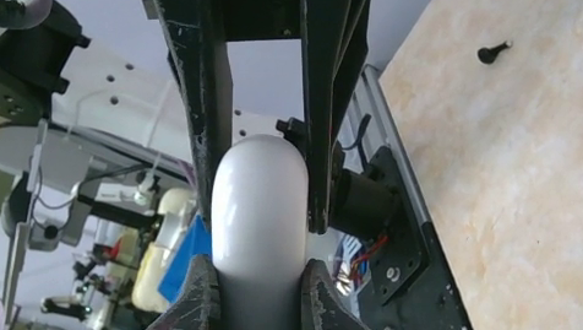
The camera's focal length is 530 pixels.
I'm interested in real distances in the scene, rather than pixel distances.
Going straight from the spot at pixel (x=233, y=230) to the spot at pixel (x=562, y=328) covers 27.7 cm.
The actual distance between the spot at pixel (x=244, y=178) and the spot at pixel (x=458, y=322) is close to 33.0 cm.
By my estimate, the spot at pixel (x=233, y=230) is 12.5 cm from the camera.
